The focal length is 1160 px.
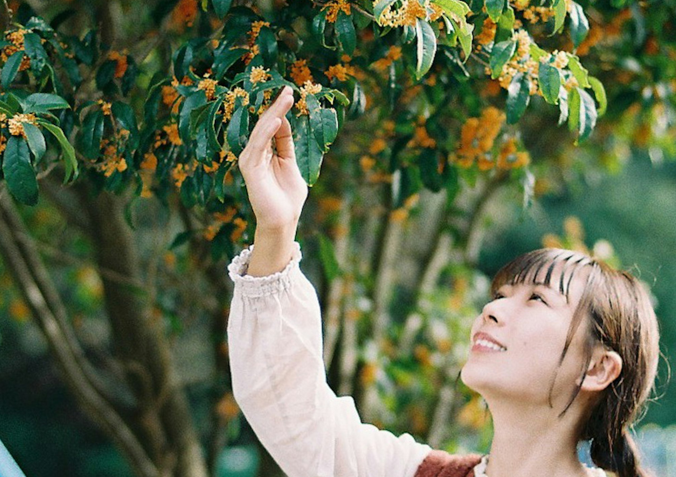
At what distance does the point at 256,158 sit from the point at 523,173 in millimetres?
1085

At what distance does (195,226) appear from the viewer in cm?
243

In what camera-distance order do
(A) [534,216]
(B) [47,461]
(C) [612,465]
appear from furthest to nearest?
(B) [47,461] > (A) [534,216] > (C) [612,465]

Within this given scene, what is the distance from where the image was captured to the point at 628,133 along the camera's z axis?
3426 mm

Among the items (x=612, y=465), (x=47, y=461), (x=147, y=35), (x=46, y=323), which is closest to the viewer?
(x=612, y=465)

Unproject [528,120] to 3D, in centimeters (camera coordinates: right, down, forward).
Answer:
(57, -36, 350)

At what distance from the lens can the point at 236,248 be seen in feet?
6.72

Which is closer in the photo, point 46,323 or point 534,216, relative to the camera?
point 46,323

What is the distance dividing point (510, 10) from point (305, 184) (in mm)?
397

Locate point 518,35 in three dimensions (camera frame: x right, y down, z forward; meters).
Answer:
(0.25, -0.28, 1.64)

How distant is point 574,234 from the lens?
410 centimetres

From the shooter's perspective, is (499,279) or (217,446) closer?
(499,279)

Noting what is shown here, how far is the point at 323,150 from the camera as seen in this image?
149 centimetres

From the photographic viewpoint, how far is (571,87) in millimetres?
1679

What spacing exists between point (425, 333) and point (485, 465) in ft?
6.27

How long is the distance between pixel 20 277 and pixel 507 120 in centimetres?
181

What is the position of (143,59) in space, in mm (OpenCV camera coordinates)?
(-377, -346, 2256)

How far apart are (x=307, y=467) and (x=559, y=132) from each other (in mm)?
2297

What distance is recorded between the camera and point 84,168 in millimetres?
2015

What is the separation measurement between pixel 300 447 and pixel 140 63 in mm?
981

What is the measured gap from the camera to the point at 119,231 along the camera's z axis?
3.08 metres

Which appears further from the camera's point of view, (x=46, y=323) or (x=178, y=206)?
(x=46, y=323)

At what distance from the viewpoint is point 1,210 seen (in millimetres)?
2752
